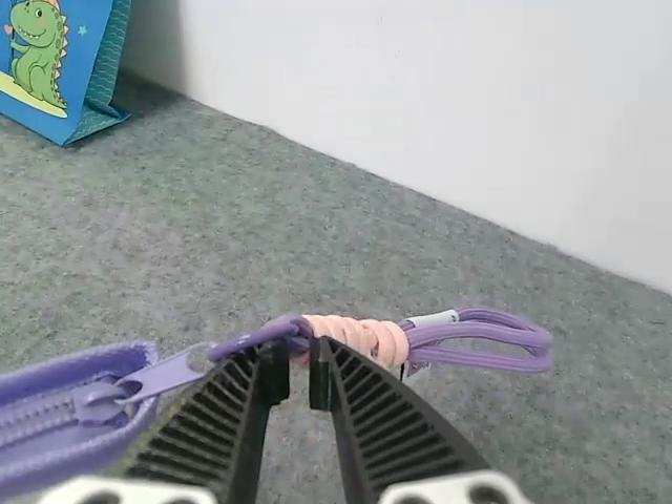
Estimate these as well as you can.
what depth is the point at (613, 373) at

Around 350 millimetres

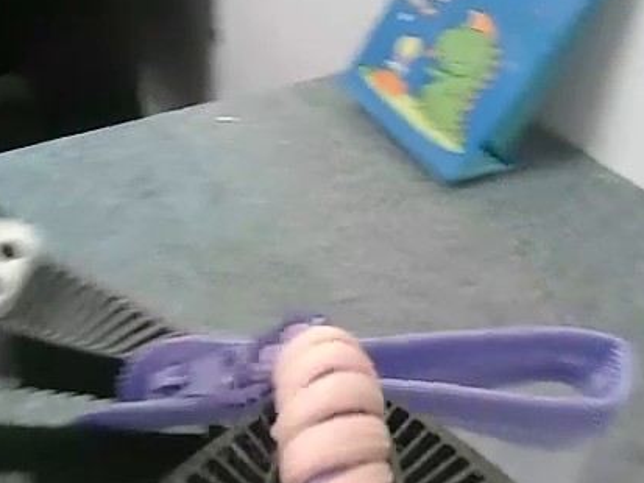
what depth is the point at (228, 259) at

Around 522 millimetres

